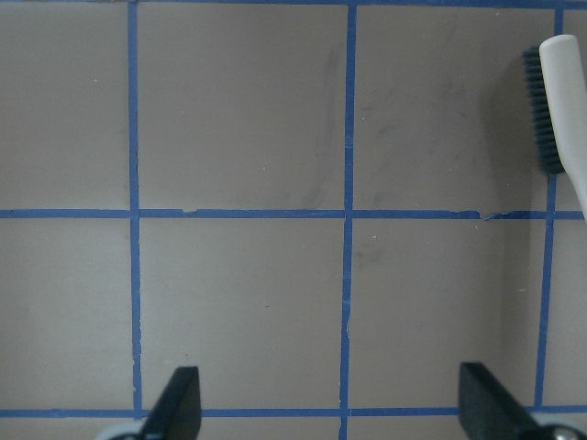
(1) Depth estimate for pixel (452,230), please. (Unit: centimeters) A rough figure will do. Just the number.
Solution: 50
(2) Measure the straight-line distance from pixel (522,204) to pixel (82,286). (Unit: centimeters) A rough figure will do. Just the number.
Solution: 52
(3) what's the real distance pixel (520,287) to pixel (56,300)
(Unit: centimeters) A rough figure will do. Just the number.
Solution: 55
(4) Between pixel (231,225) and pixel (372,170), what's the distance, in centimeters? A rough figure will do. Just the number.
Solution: 17
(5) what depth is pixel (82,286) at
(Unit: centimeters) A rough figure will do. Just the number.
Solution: 49
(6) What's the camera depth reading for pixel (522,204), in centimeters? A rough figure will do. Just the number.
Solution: 50
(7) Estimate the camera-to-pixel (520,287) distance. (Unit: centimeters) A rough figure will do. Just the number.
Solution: 51
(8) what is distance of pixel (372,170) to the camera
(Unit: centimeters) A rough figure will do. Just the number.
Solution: 49
